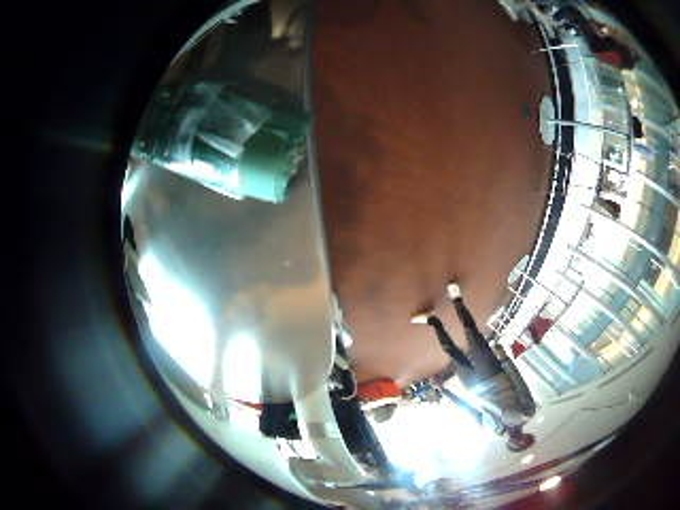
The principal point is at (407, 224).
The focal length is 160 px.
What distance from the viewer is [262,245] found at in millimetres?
57
